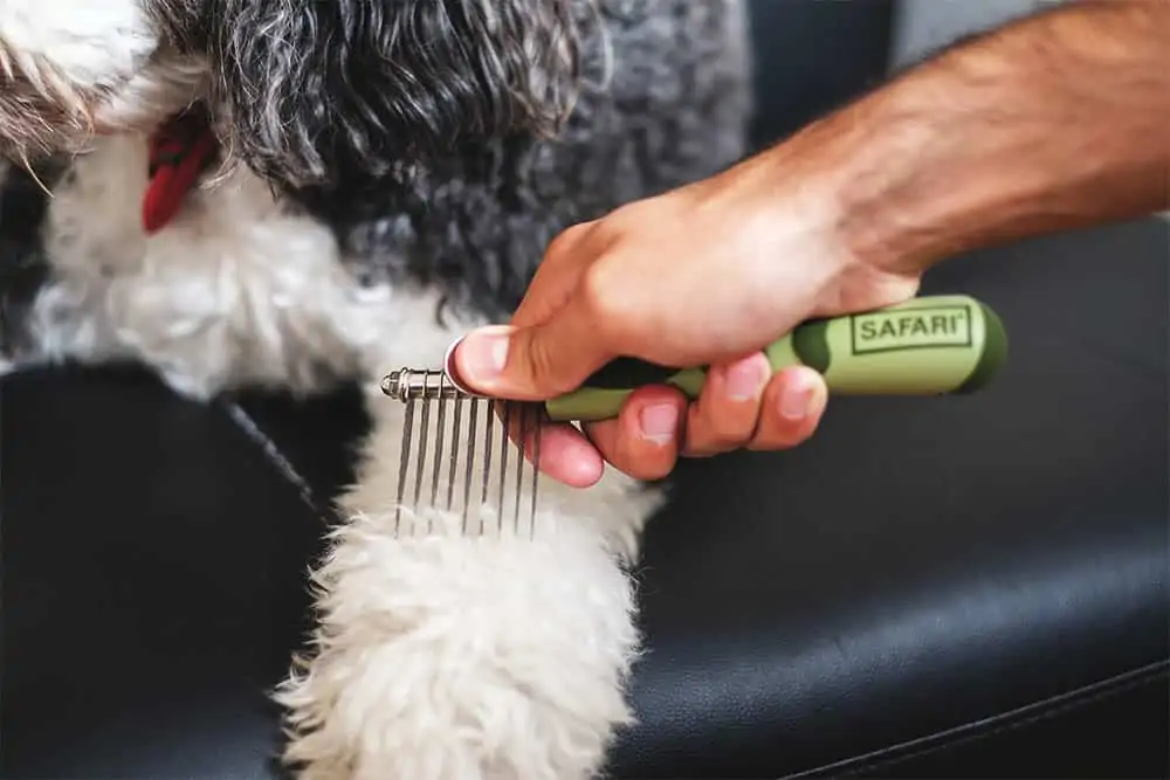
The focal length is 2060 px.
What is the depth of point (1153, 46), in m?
0.59
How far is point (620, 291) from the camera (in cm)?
55.7
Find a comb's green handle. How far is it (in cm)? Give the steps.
Location: (840, 358)
Edge pixels: (545, 404), (1005, 333)
Apparent span = √((1005 − 545)² + (404 − 333)²) = 465 px
True span ≈ 12.3 cm
Depth = focal length × true span / apparent span = 2060 × 12.3 / 465 = 54.5 cm
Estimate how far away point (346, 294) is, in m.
0.71
